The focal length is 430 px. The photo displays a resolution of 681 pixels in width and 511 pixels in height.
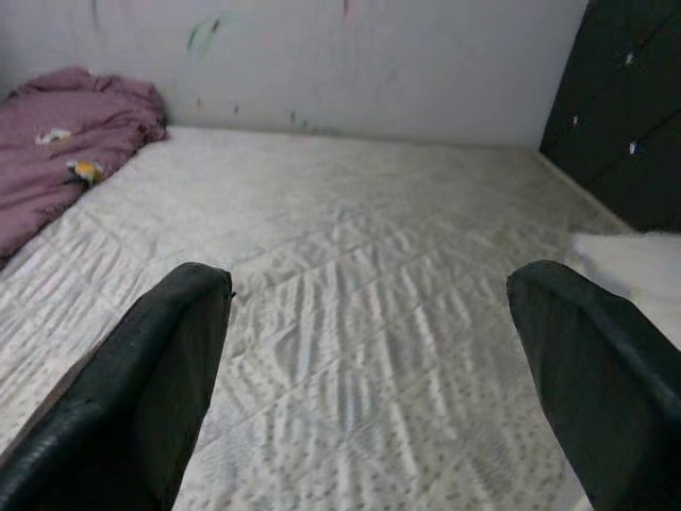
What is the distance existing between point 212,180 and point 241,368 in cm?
60.1

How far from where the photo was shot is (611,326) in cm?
7.0

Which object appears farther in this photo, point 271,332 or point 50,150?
point 50,150

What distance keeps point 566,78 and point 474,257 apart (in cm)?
78.6

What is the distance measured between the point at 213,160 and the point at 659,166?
1040 mm

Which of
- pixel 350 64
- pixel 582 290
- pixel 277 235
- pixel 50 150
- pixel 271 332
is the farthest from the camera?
pixel 350 64

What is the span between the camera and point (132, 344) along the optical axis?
0.064 meters

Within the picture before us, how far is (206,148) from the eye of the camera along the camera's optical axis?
47.72 inches

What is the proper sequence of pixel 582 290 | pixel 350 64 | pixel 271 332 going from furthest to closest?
pixel 350 64, pixel 271 332, pixel 582 290

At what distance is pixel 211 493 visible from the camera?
429 mm

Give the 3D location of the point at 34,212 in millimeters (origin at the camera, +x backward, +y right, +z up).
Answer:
(-823, -578, 73)

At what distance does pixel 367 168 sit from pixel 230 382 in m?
0.772

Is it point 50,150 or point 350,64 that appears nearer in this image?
point 50,150

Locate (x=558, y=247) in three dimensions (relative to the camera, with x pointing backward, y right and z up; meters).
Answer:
(-0.901, 0.453, 0.007)

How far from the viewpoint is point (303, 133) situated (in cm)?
138.8

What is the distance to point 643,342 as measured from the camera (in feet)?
0.218

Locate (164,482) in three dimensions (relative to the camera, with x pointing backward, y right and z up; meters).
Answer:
(-0.070, -0.028, -0.037)

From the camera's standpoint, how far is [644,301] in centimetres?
53.8

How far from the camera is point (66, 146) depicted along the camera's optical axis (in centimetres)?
105.6

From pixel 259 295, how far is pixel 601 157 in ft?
3.113

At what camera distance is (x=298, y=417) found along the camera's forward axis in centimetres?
51.0

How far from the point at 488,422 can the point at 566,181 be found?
90.6 centimetres

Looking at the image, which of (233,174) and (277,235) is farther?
(233,174)
